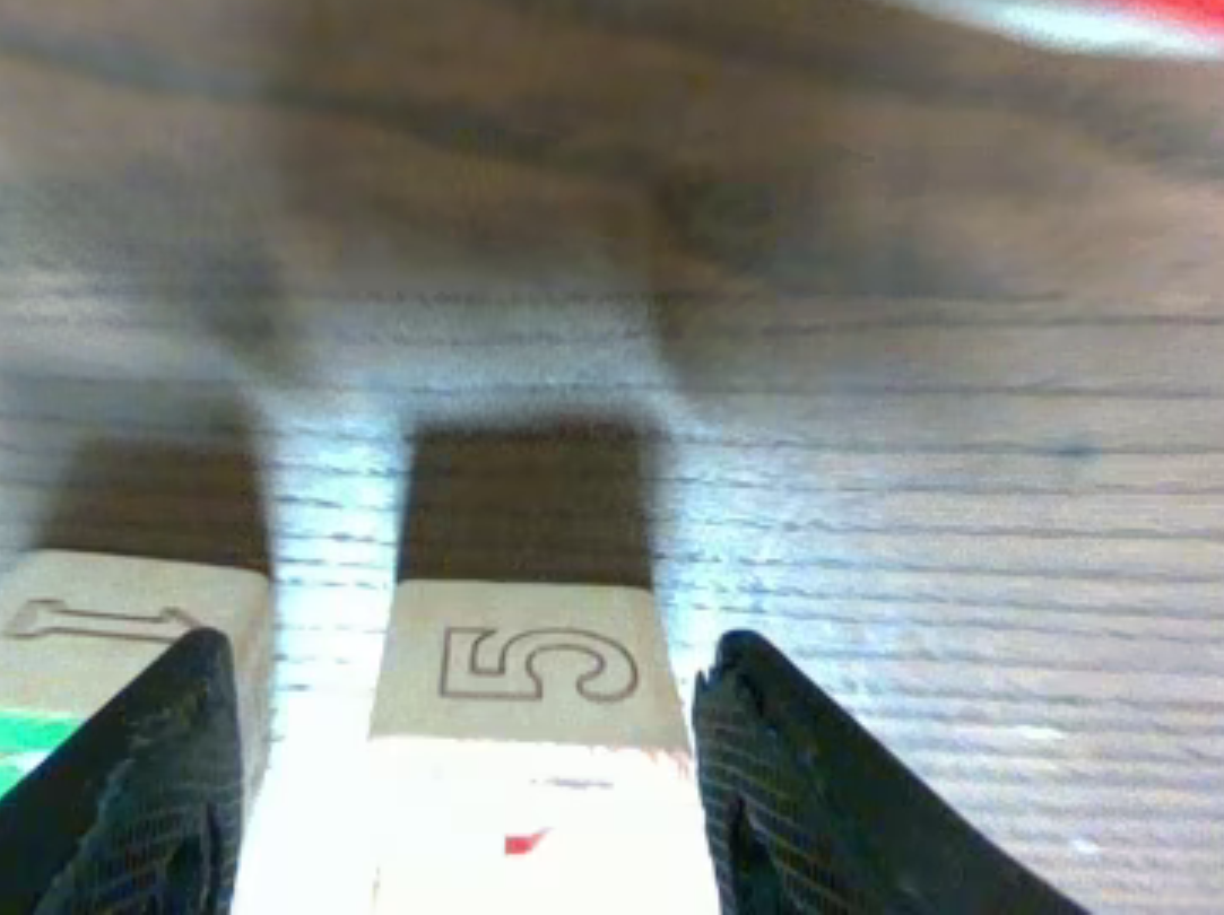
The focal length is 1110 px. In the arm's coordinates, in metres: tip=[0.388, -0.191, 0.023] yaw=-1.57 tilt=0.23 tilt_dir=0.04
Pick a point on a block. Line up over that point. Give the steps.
Block: pixel (530, 747)
Going straight down, the gripper lands at: (449, 648)
Offset right in the picture ≈ 0.007 m
Offset up in the picture ≈ -0.005 m
Picture right, in the arm's axes = (cos(yaw), sin(yaw)) = (cos(-1.57), sin(-1.57)) = (0.001, -1.000)
Picture up, in the arm's axes = (-sin(yaw), cos(yaw)) = (1.000, 0.001)
Move = offset right × picture right + offset up × picture up = 0.007 × (0.001, -1.000) + (-0.005) × (1.000, 0.001) = (-0.005, -0.007) m
Goal = tip + move = (0.388, -0.191) + (-0.005, -0.007) = (0.383, -0.198) m
Distance to move = √((-0.005)² + (-0.007)²) = 0.009 m
Lined up to begin with (within 0.02 m)? 0.009 < 0.02, so yes
